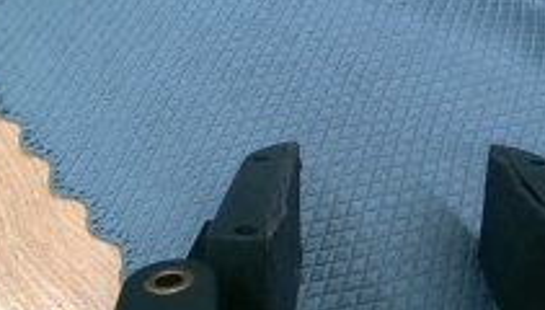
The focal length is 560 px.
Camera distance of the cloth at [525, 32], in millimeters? It's about 134 mm away.
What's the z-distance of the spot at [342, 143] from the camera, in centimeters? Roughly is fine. Looks like 12 cm.
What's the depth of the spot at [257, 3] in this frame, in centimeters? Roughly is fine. The camera is 15 cm from the spot at [257, 3].
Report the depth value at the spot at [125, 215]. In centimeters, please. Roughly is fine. 12 cm, roughly.
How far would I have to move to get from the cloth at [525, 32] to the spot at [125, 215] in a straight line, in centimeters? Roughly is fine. That's roughly 10 cm.
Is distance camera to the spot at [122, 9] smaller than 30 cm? yes
